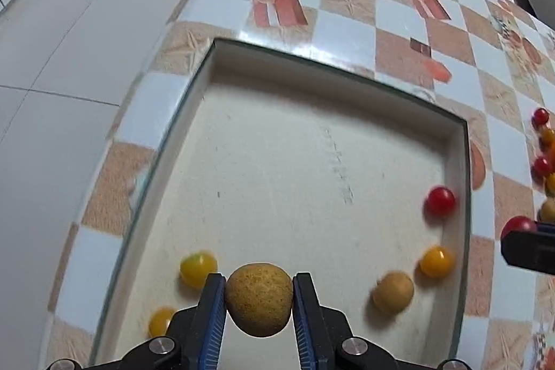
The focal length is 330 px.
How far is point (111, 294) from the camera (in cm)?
16.2
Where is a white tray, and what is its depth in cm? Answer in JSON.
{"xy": [293, 164], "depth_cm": 22.9}
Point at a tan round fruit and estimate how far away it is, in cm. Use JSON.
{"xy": [260, 287], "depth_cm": 10.8}
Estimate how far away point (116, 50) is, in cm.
95.6
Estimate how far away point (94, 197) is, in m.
0.209
